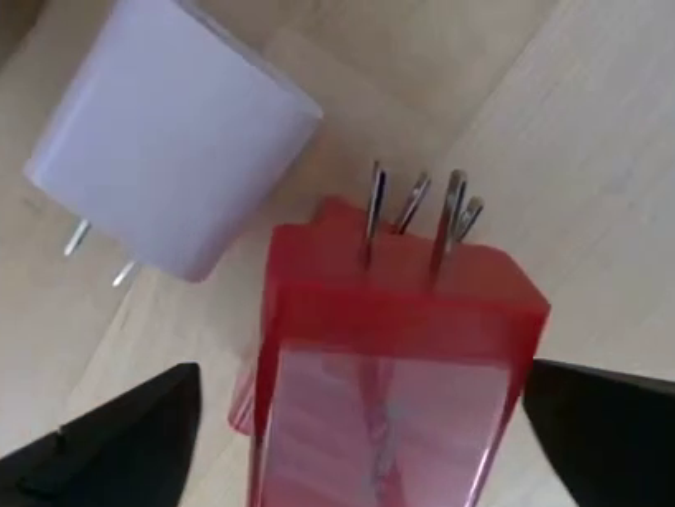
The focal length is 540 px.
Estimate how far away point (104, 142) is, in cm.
9.7
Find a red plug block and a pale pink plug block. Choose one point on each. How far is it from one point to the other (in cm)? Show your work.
Red plug block: pixel (380, 430), depth ≈ 9.2 cm
Pale pink plug block: pixel (170, 157), depth ≈ 9.9 cm
Offset across the image ≈ 6.2 cm
Depth offset = 9.9 - 9.2 = 0.7 cm
Total distance = sqrt(offset across the image^2 + depth offset^2) = sqrt(6.2^2 + 0.7^2) = 6.2 cm
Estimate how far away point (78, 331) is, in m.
0.147
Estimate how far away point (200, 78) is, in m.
0.093
